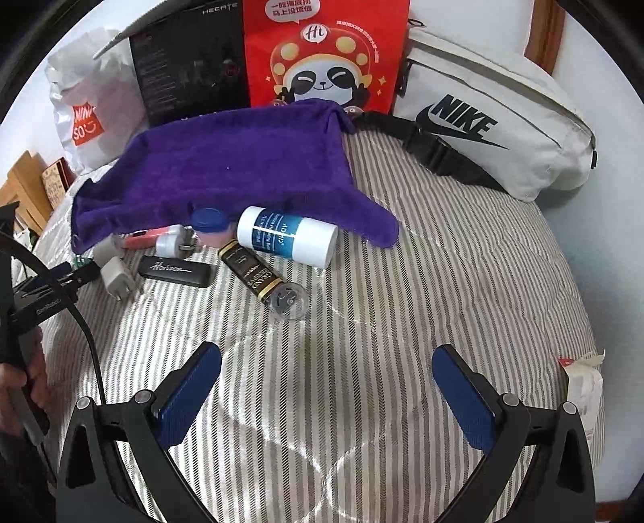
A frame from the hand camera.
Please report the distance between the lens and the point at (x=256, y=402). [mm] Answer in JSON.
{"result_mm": 144}
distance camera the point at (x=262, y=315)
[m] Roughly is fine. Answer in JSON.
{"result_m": 0.18}
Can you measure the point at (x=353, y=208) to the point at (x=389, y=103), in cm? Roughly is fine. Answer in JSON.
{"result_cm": 26}
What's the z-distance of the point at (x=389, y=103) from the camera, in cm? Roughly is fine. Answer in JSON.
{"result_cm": 32}
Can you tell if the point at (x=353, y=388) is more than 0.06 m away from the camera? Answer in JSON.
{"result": true}
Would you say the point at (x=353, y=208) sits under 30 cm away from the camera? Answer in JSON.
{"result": true}
